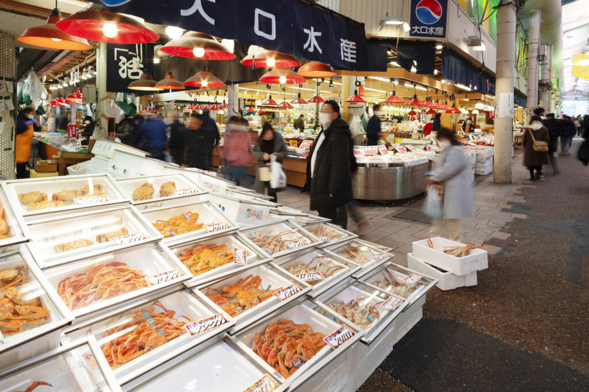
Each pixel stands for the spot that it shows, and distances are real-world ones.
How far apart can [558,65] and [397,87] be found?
1408 inches

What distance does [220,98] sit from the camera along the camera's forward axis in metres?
24.1

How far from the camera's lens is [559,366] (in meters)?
2.78

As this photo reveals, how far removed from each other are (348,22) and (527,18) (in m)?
25.4

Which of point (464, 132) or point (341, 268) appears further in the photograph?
point (464, 132)

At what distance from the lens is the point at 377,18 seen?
375 inches

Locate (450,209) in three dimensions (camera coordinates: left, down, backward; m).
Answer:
(-2.02, 0.18, -4.56)

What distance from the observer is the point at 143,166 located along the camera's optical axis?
13.9ft

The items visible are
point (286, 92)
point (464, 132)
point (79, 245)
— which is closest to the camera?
point (79, 245)

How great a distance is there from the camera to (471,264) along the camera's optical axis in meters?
3.94

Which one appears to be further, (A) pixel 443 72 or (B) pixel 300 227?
(A) pixel 443 72

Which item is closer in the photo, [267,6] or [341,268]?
[341,268]

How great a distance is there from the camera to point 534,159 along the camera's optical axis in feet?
35.7

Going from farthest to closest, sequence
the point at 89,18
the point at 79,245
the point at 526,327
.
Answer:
1. the point at 526,327
2. the point at 89,18
3. the point at 79,245

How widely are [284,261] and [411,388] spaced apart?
4.34 ft

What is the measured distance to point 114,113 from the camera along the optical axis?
30.3ft

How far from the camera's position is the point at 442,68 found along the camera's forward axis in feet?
35.7

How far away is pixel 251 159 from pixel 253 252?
4237 millimetres

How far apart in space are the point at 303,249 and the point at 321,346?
3.42 ft

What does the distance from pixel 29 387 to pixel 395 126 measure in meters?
18.5

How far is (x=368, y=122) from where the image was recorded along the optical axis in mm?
9430

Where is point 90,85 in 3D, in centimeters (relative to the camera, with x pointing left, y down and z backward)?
(630, -340, -1084)

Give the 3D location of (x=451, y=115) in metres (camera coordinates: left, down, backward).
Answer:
(-9.18, -4.71, -20.45)
